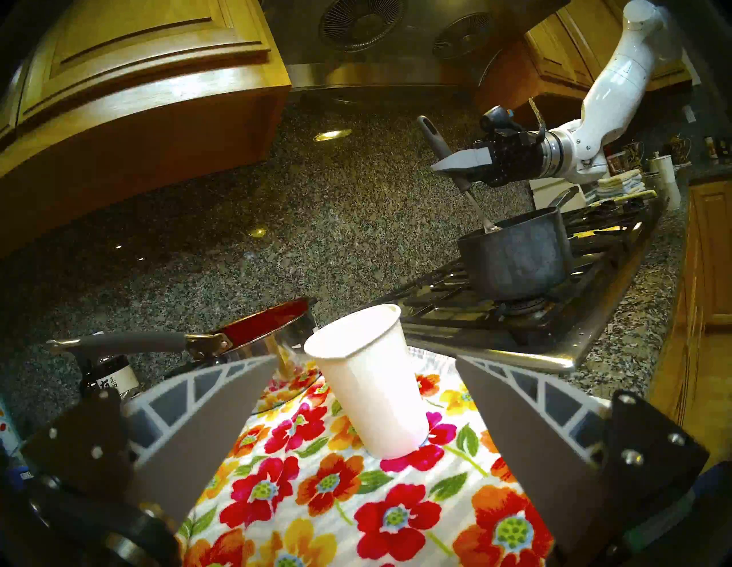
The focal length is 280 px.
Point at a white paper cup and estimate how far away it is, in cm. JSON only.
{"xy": [359, 353], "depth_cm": 18.3}
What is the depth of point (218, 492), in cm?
22.6
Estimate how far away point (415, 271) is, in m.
0.853
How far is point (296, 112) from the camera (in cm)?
70.3
